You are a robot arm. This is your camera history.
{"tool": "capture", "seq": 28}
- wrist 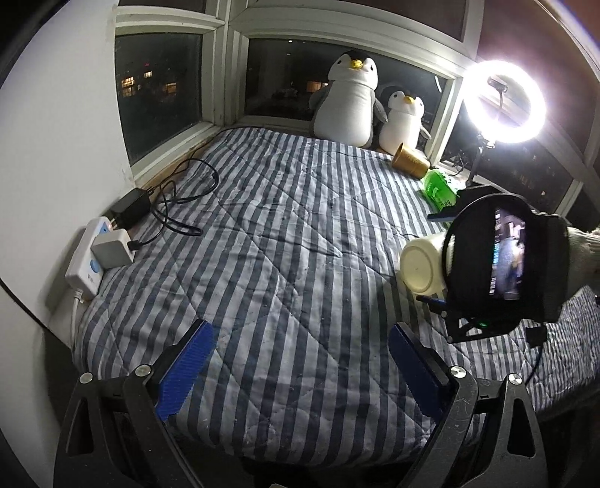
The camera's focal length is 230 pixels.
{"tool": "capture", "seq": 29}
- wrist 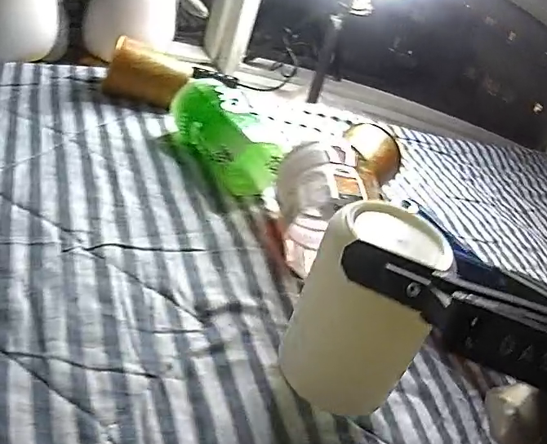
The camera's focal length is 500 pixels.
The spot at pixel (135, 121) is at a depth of 50.2 centimetres.
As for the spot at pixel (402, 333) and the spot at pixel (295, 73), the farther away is the spot at pixel (295, 73).
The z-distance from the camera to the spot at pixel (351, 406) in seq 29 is 26.6 centimetres.
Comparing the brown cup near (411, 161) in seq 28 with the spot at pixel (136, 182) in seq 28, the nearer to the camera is the spot at pixel (136, 182) in seq 28.
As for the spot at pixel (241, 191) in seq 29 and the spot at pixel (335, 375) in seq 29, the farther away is the spot at pixel (241, 191) in seq 29.
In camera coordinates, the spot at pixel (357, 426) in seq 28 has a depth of 16.4 centimetres.
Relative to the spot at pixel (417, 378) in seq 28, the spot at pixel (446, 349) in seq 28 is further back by 14.2 centimetres.
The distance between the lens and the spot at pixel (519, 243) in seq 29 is 62.8 centimetres.
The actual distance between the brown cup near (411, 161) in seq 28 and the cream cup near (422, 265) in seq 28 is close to 36.0 centimetres.
